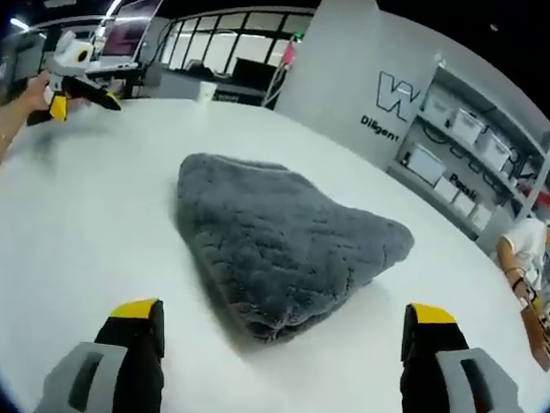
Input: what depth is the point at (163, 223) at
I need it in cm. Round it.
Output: 20
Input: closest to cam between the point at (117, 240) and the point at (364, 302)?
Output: point at (117, 240)
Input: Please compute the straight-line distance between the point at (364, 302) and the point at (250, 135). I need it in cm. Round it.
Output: 49
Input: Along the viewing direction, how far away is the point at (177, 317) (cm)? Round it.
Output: 13
